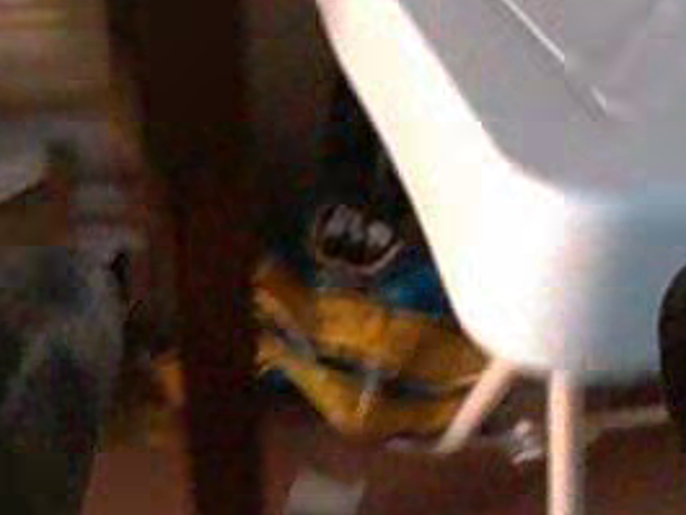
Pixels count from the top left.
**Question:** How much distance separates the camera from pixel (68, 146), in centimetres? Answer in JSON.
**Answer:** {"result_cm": 95.1}

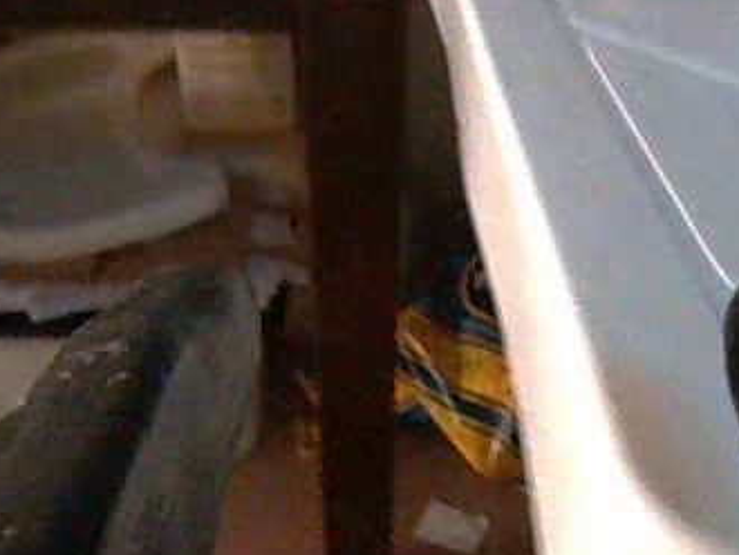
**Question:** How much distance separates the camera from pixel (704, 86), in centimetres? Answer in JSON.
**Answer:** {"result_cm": 23.7}

